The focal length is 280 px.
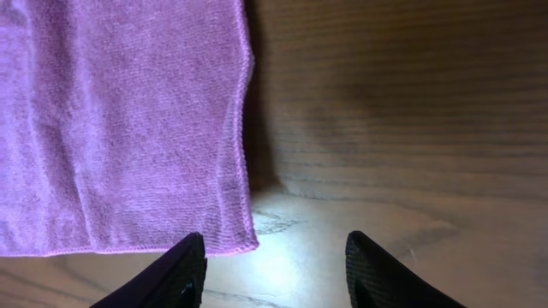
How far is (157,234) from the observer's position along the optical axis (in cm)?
18.1

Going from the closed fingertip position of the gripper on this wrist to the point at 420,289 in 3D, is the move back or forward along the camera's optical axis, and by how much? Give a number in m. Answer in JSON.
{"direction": "back", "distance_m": 0.037}

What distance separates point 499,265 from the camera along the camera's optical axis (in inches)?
5.69

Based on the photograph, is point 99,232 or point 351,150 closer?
point 351,150

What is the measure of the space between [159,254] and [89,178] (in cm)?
7.0

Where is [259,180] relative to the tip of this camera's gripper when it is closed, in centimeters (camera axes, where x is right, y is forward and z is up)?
(-0.7, 7.1, 1.9)

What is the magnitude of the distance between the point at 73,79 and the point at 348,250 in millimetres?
192

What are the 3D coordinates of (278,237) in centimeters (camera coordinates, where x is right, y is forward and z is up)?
(0.4, 17.0, -5.2)

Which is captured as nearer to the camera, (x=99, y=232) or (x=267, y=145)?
(x=267, y=145)

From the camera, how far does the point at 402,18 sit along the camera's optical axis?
0.13 metres

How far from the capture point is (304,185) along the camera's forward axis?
160 mm

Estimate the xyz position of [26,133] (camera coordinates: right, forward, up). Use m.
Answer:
(-0.173, 0.194, 0.014)

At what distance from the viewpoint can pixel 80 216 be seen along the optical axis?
19.4 centimetres

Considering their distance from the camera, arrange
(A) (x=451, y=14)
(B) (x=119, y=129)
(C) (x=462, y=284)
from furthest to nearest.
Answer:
(B) (x=119, y=129) → (C) (x=462, y=284) → (A) (x=451, y=14)

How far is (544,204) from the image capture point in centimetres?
13.5

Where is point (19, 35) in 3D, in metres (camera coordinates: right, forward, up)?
(-0.166, 0.181, 0.077)

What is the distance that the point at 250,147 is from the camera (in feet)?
0.54

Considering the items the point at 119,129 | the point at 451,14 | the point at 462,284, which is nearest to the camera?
the point at 451,14

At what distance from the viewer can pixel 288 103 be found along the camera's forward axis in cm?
15.4

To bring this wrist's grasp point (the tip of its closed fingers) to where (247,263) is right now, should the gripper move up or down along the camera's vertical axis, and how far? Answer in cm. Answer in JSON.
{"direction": "down", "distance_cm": 3.7}

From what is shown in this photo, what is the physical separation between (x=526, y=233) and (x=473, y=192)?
0.107 ft

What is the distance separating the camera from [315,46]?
0.477 feet

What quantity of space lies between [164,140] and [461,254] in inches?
7.06

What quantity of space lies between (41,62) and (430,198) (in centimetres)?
24.5

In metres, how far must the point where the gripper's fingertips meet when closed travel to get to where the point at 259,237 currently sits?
0.08

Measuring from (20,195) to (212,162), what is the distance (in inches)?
6.28

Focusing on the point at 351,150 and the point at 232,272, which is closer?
the point at 351,150
